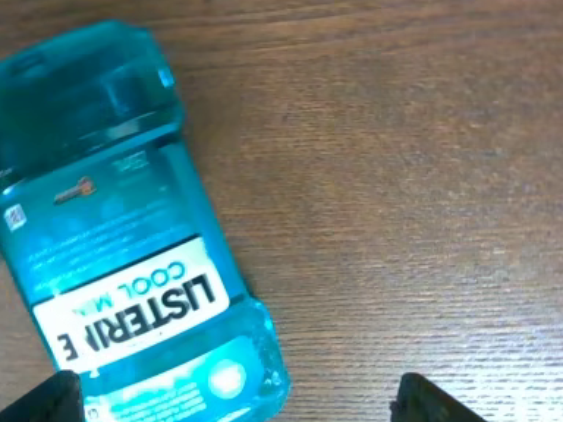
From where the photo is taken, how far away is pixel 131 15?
169mm

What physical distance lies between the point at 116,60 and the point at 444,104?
111mm

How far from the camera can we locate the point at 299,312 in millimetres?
177

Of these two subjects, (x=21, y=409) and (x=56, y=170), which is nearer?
(x=21, y=409)

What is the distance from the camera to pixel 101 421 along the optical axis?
0.453 ft

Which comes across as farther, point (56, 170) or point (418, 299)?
point (418, 299)

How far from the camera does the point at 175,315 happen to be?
0.140 meters

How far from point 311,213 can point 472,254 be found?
0.059 meters

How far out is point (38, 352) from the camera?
0.176 metres

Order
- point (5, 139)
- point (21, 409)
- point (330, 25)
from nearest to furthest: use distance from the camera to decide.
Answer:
point (21, 409) → point (5, 139) → point (330, 25)

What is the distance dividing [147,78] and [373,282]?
10.5cm

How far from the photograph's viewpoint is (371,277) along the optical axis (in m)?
0.176

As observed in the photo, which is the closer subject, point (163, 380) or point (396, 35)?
point (163, 380)

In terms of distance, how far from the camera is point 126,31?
0.143 metres

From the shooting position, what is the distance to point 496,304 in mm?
177

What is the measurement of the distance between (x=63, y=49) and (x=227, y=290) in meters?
0.088

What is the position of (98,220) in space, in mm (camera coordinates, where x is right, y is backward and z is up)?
(-54, -137, -3)

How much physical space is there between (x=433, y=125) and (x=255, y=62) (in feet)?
0.217

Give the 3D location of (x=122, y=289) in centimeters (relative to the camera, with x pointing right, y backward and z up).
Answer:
(-4.8, -13.8, -2.3)

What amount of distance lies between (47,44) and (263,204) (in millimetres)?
87

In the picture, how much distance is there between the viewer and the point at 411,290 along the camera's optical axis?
0.177m

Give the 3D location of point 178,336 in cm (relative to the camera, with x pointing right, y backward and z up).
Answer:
(-3.1, -14.0, -3.8)

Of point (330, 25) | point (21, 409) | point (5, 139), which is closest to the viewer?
point (21, 409)
